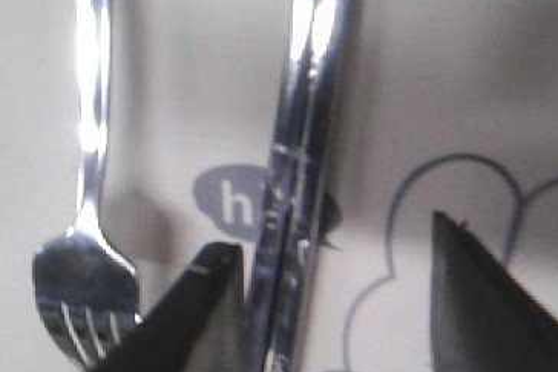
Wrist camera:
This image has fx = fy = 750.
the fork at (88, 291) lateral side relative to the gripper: left
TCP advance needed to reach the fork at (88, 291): 3.2 cm
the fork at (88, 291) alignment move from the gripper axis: left by 5.2 cm and down by 2.2 cm
